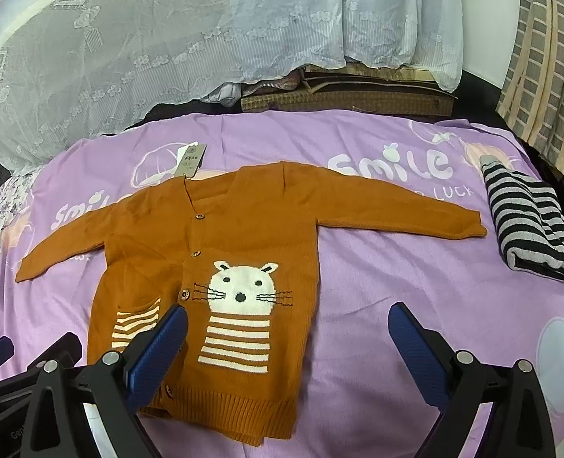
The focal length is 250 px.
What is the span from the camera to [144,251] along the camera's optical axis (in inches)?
12.39

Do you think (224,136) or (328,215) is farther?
(224,136)

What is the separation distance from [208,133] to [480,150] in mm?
608

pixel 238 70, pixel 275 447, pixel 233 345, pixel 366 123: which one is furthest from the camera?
pixel 238 70

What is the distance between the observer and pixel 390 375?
0.198 meters

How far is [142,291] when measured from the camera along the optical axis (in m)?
0.272

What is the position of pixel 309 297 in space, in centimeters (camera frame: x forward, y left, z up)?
(25.8, -2.9, -7.3)

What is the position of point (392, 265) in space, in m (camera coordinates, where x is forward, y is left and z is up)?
(0.285, -0.137, -0.045)

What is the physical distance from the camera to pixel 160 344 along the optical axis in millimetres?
81

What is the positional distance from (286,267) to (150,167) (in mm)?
394

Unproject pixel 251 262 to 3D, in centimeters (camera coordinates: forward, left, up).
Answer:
(29.1, 3.6, -4.0)

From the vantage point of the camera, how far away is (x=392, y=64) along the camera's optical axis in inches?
22.00

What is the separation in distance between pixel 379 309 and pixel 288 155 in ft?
1.010

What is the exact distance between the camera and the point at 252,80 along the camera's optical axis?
608 mm

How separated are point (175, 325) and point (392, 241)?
0.960 ft

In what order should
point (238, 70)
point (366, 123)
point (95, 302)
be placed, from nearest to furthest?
point (95, 302), point (366, 123), point (238, 70)

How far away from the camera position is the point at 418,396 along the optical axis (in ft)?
0.580

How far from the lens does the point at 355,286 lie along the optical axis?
27.1 cm

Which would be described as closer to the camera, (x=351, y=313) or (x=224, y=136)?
(x=351, y=313)

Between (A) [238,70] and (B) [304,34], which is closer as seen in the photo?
(B) [304,34]

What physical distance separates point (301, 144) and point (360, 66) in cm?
38.4

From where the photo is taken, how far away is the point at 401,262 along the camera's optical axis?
287 mm

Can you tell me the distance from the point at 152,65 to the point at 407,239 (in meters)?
0.770
